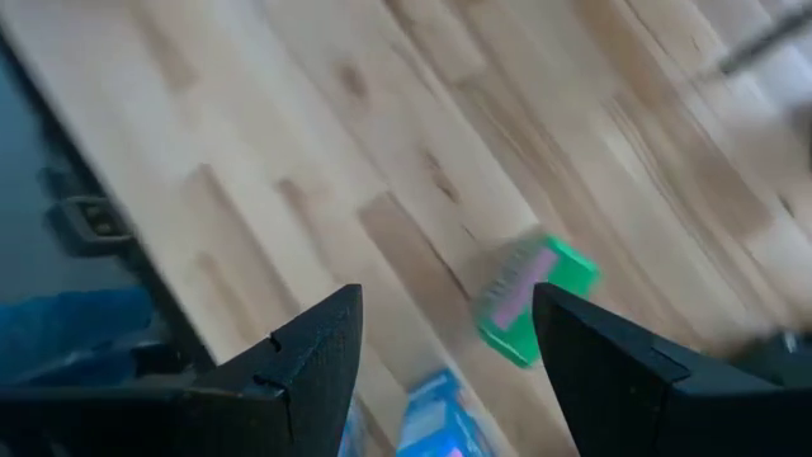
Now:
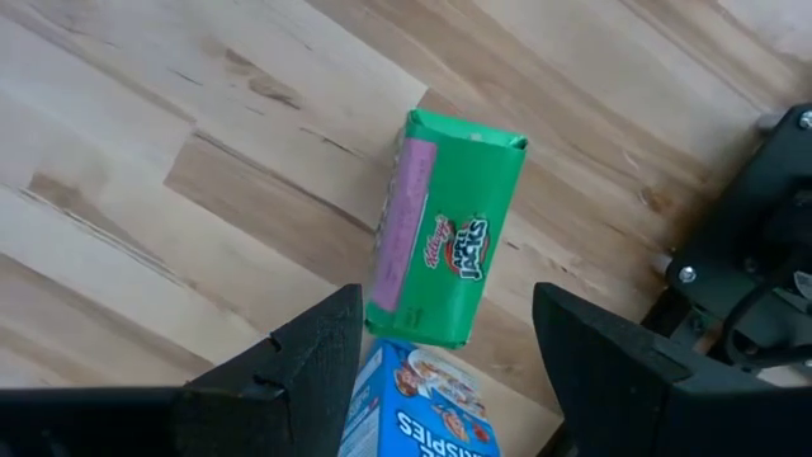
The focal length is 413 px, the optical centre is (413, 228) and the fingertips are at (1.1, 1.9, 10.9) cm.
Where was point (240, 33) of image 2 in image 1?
[440, 144]
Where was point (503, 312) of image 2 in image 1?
[532, 391]
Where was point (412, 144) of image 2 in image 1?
[545, 251]
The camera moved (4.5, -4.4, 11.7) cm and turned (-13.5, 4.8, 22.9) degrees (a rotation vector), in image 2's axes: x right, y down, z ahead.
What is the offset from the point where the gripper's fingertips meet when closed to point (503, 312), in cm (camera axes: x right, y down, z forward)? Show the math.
Same point in image 1: (532, 391)
Lens distortion: small
Without the rotation = (532, 391) rotated by (13.5, -4.8, -22.9) degrees = (523, 239)
Parallax in y = 239 − 312 = -73 px
Pixels from centre = 239 − 228 = 11 px
Depth = (focal length × move down − pixels from centre × move ahead) / parallax = (413 × (-4.4) − 11 × 11.7) / (-73) = (-1817.2 − 128.7) / (-73) = -1945.9 / (-73) = 26.7 cm
Right of the camera = (x − centre x) × depth / focal length = (503 − 413) × 26.7 / 413 = 5.8 cm
Down from the camera = (y − centre y) × depth / focal length = (312 − 228) × 26.7 / 413 = 5.4 cm
From the fingertips = (right, down, depth) − fingertips = (5.8, 5.4, 26.7) − (1.1, 1.9, 10.9) = (4.7, 3.5, 15.8) cm
Between the fingers? no
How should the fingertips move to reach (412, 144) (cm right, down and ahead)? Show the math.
Same point in image 1: (545, 251)
Lens distortion: small
Without the rotation = (545, 251) rotated by (13.5, -4.8, -22.9) degrees = (491, 109)
Parallax in x = 491 − 412 = 79 px
Pixels from centre = 491 − 413 = 78 px
Depth = (focal length × move right − pixels from centre × move ahead) / parallax = (413 × 4.5 − 78 × 11.7) / 79 = (1858.5 − 912.6) / 79 = 945.9 / 79 = 12.0 cm
Right of the camera = (x − centre x) × depth / focal length = (412 − 413) × 12.0 / 413 = 0.0 cm
Down from the camera = (y − centre y) × depth / focal length = (144 − 228) × 12.0 / 413 = -2.4 cm
From the fingertips = (right, down, depth) − fingertips = (0.0, -2.4, 12.0) − (1.1, 1.9, 10.9) = (-1.1, -4.3, 1.1) cm
Between the fingers? no
